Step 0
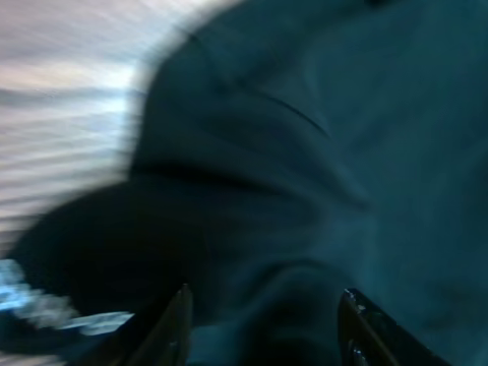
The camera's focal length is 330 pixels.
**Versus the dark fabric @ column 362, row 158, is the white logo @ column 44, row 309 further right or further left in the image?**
Left.

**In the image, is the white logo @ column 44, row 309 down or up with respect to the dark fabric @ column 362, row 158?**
Down.

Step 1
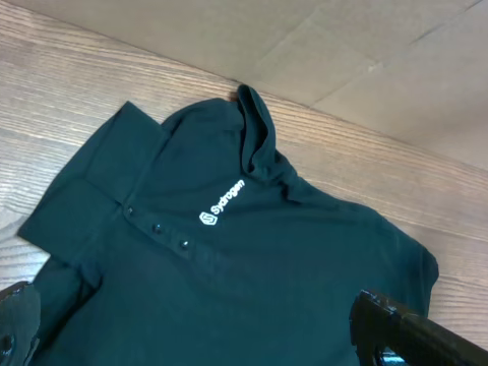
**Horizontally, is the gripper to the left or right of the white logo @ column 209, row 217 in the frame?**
Left.

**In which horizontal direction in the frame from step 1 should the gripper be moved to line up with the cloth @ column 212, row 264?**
Right.

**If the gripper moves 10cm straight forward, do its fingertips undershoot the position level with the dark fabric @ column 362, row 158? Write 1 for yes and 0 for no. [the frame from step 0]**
0

